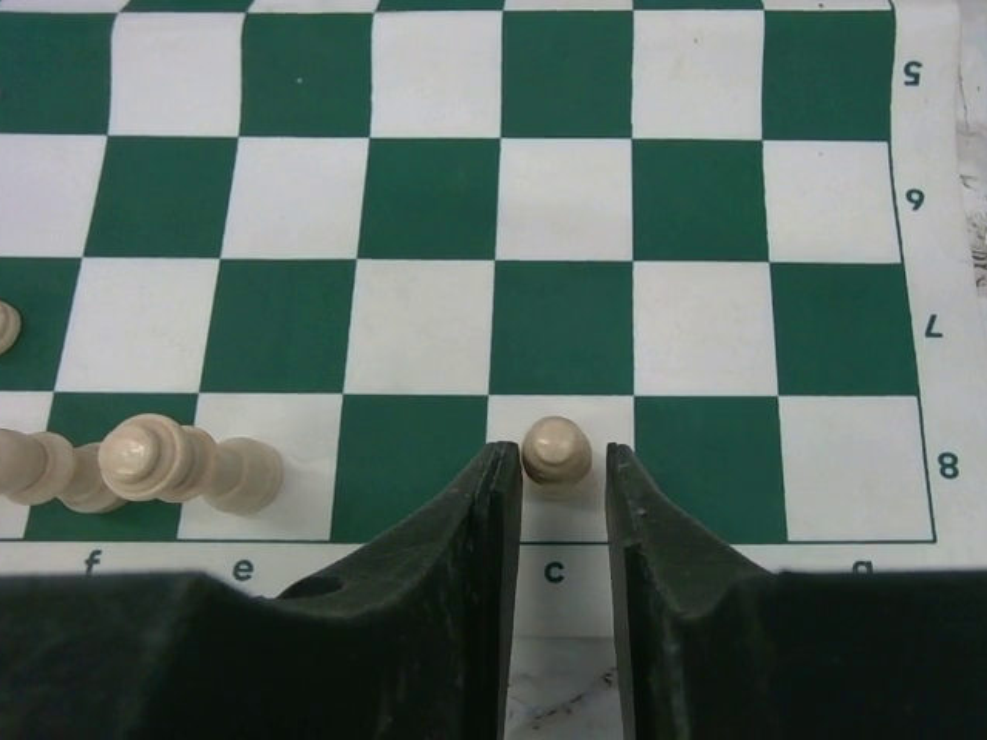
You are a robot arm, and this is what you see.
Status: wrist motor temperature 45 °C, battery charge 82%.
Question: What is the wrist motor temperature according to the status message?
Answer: The wrist motor temperature is 45 °C.

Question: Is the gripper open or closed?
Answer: Partly open, around a piece

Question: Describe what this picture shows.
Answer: A black two-fingered gripper reaches over a green and white chessboard with several cream-coloured chess pieces on it, one of them between the fingertips.

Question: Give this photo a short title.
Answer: Robot gripper at a chess piece

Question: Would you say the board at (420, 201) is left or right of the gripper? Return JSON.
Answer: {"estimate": "left"}

